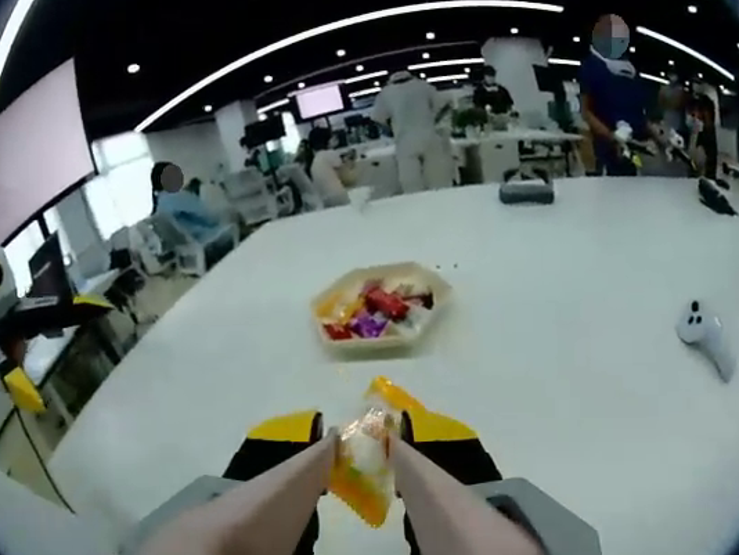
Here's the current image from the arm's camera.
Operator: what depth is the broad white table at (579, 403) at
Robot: 224 mm
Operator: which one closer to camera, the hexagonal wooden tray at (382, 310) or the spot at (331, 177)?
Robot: the hexagonal wooden tray at (382, 310)
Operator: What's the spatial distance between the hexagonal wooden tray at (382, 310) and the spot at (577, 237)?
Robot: 451 mm
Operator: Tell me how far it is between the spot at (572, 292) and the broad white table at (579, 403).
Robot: 204 mm
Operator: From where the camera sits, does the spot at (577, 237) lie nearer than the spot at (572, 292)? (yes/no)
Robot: no
